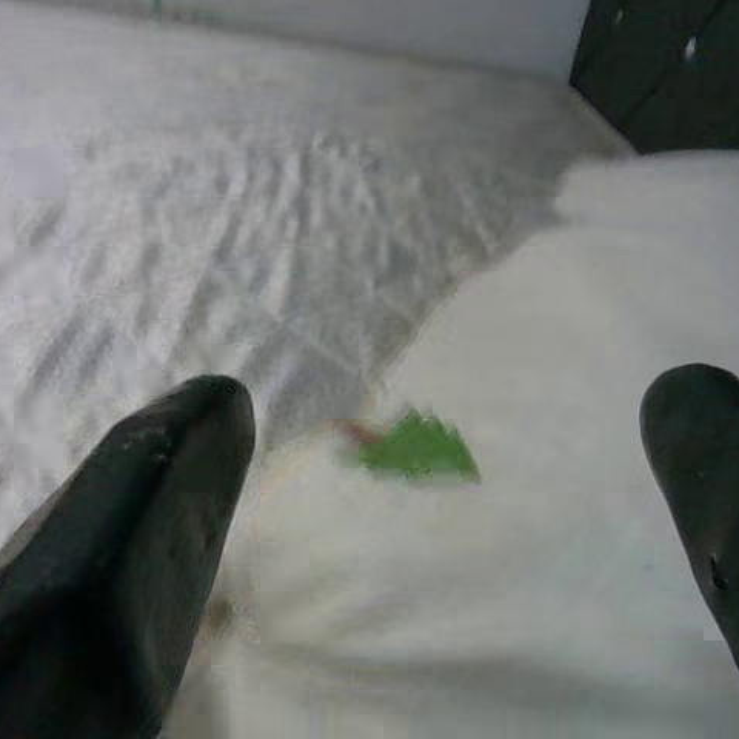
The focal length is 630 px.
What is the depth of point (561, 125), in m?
1.029
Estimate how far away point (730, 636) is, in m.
0.078
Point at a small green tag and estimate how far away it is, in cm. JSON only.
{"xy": [416, 447], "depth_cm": 22.6}
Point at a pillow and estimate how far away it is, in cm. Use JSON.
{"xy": [655, 308], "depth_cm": 27.0}
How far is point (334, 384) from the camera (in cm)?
44.8
